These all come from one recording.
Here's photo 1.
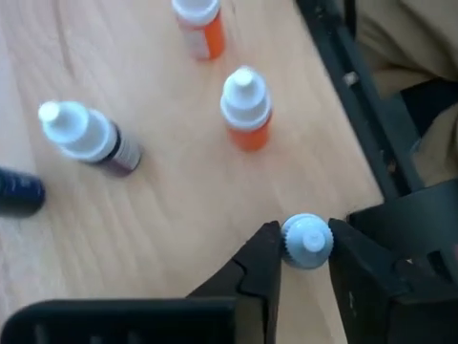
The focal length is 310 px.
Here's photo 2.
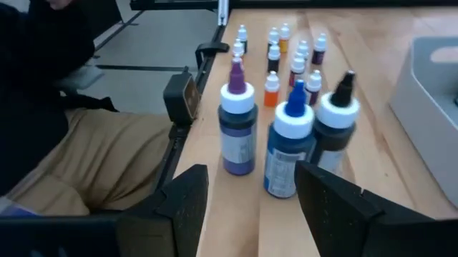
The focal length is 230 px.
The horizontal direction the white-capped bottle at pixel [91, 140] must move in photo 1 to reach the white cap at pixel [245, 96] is right.
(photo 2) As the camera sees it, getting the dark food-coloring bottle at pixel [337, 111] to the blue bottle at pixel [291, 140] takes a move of 3.2 cm to the left, 2.0 cm down and 0.5 cm forward.
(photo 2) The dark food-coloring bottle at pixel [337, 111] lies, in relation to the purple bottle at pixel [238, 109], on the right side of it in the image.
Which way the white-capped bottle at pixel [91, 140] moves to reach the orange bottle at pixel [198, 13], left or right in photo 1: right.
